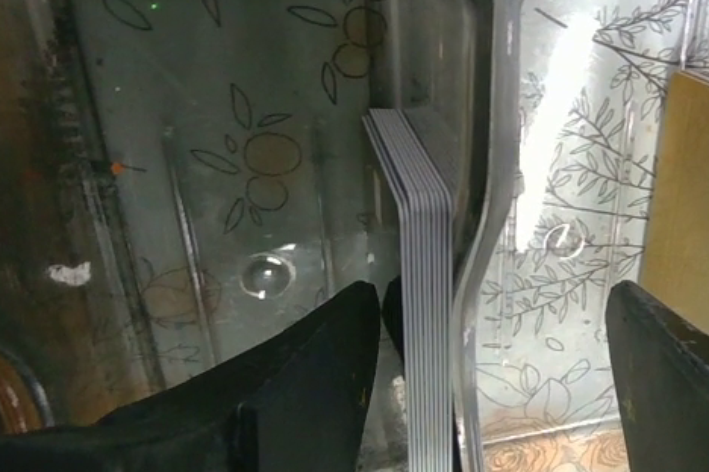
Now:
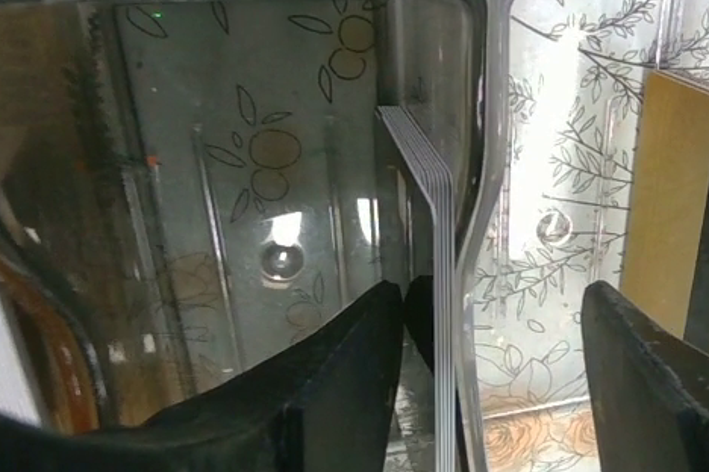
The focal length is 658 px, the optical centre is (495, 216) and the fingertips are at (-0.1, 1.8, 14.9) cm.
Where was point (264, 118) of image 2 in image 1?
[260, 120]
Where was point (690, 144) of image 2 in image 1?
out of view
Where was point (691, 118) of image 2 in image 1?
out of view
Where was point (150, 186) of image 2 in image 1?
[116, 197]
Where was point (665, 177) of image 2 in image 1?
[687, 186]
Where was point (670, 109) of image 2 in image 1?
[695, 113]
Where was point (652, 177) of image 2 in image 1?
[672, 186]
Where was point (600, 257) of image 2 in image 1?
[624, 271]
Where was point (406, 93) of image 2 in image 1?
[403, 94]
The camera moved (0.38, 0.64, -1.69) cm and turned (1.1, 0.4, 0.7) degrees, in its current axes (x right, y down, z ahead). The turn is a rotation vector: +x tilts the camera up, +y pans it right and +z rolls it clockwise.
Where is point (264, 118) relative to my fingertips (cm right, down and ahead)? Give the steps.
Match in image 1: (260, 120)
Lens distortion: small
With the camera's turn undone = (260, 120) rotated by (-1.1, -0.4, -0.7) degrees = (254, 136)
Parallax in y = 136 - 118 = 18 px
Pixels from centre = 136 - 216 = -80 px
Depth = (focal length * move down - pixels from centre * move ahead) / parallax = (658 * 0.64 - (-80) * (-1.69)) / 18 = (421.12 - 135.2) / 18 = 285.92 / 18 = 15.9 cm
Right of the camera = (x - centre x) * depth / focal length = (264 - 495) * 15.9 / 658 = -5.6 cm
Down from the camera = (y - centre y) * depth / focal length = (118 - 216) * 15.9 / 658 = -2.4 cm
Offset = (right, down, depth) - fingertips = (-5.6, -2.4, 15.9) - (-0.1, 1.8, 14.9) = (-5.5, -4.2, 1.0) cm
If I closed now, would that point be between the fingertips? no
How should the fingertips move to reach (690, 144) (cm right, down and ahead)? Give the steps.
Match in image 1: out of view, so can't triangulate
Depth ≈ 17.0 cm
Right of the camera = (x - centre x) * depth / focal length = (690 - 495) * 17.0 / 658 = 5.0 cm
Down from the camera = (y - centre y) * depth / focal length = (144 - 216) * 17.0 / 658 = -1.9 cm
Offset = (right, down, depth) - fingertips = (5.0, -1.9, 17.0) - (-0.1, 1.8, 14.9) = (5.1, -3.7, 2.1) cm
If I closed now, would that point be between the fingertips? no
